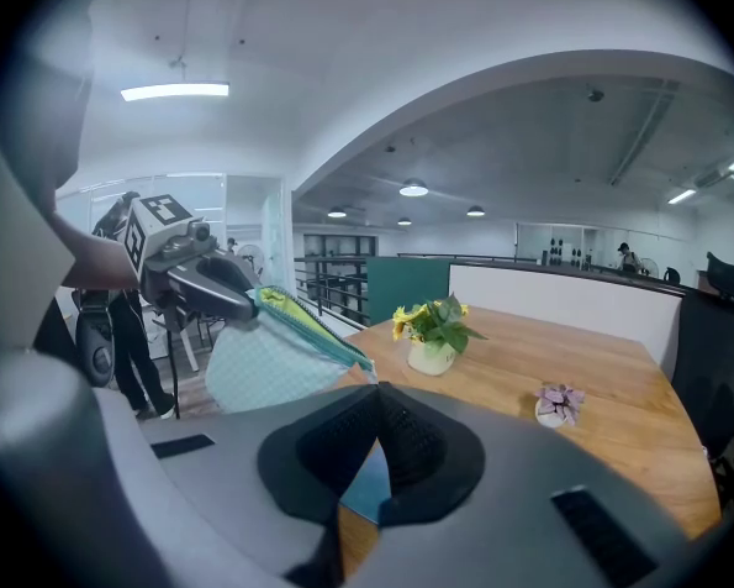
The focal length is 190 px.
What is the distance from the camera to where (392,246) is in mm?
5642

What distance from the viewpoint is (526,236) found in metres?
4.455

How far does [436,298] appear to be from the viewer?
106.5cm

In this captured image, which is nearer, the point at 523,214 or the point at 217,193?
the point at 217,193

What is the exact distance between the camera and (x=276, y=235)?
10.385 ft

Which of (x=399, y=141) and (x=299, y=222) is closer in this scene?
(x=399, y=141)

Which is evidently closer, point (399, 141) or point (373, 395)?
point (373, 395)

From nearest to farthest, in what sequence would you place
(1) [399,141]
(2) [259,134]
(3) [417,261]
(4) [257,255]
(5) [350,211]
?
(3) [417,261] → (2) [259,134] → (1) [399,141] → (4) [257,255] → (5) [350,211]

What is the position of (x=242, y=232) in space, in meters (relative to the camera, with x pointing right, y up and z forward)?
(-2.465, 1.187, 3.226)

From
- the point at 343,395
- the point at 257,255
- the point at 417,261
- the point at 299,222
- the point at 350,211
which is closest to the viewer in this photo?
the point at 343,395

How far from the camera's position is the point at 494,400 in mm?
296

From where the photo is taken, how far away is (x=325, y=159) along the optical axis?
6.633 feet

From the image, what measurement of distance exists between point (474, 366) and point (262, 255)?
411.2cm

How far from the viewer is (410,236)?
557.0 cm

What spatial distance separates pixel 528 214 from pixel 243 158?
276.35 inches

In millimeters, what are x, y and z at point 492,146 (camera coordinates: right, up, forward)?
(2311, 2770, 2476)

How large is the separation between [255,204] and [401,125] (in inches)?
121.22

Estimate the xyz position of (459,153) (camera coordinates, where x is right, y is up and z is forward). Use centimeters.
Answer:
(180.8, 280.3, 291.9)

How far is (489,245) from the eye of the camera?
4932 mm

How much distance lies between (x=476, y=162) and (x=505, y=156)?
2.008 ft

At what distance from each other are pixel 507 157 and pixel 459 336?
14.814ft

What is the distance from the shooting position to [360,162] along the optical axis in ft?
11.356

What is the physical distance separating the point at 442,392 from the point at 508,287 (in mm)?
667
